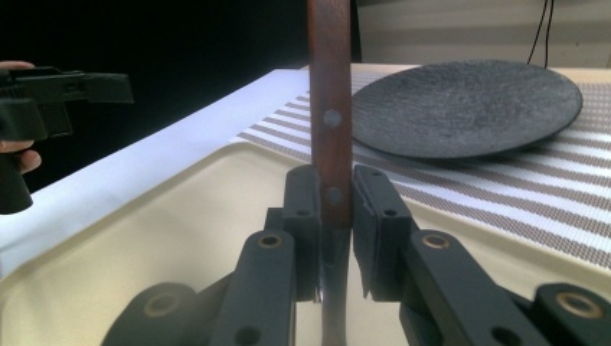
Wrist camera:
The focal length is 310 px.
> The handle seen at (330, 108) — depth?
approximately 91 millimeters
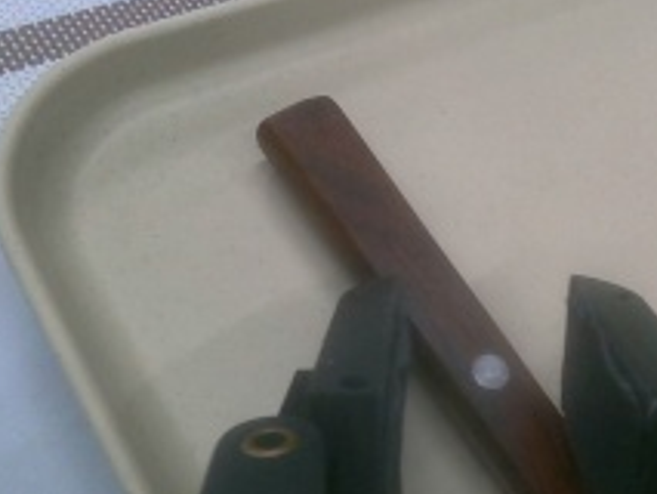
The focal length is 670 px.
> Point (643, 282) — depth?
approximately 123 millimeters
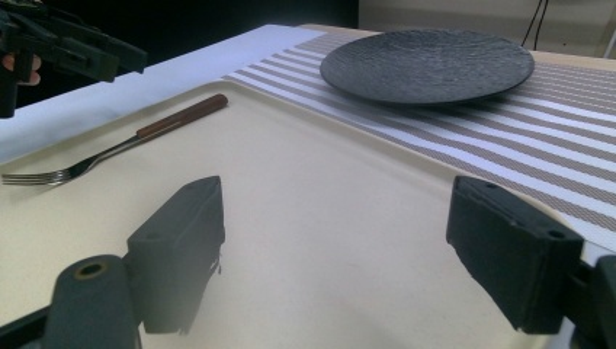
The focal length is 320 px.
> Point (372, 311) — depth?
approximately 147 millimeters
